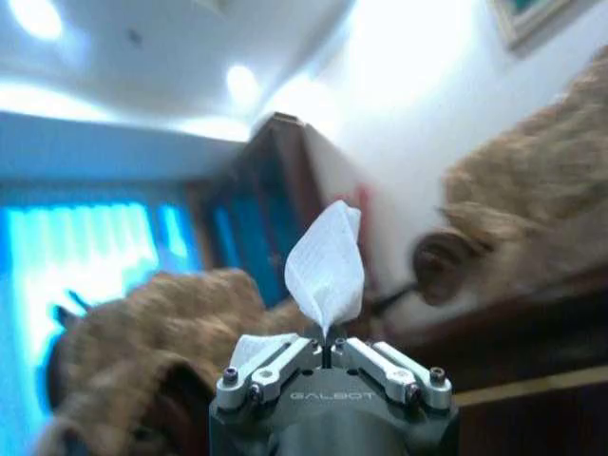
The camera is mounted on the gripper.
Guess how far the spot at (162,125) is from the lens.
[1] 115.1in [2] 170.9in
[1] 115.1in
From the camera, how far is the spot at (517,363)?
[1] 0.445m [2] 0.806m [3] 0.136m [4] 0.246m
[1] 0.445m
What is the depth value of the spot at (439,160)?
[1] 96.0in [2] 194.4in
[1] 96.0in
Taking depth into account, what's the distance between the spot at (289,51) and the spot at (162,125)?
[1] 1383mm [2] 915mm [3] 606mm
[1] 1383mm
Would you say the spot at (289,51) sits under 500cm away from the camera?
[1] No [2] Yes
[2] Yes
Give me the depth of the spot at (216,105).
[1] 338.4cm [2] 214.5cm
[1] 338.4cm
